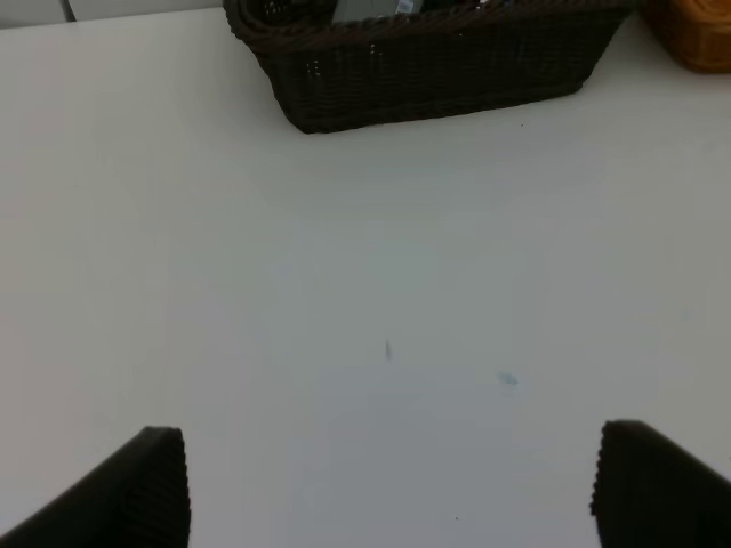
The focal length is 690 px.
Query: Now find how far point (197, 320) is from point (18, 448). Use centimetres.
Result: ~12.4 centimetres.
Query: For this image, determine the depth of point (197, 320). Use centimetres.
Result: ~45.5 centimetres.
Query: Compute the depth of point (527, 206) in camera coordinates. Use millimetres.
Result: ~519 millimetres.
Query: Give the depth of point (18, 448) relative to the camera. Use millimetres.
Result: ~398 millimetres.
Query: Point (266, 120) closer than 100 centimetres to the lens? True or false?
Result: True.
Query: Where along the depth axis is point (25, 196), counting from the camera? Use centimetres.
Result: ~52.4 centimetres.
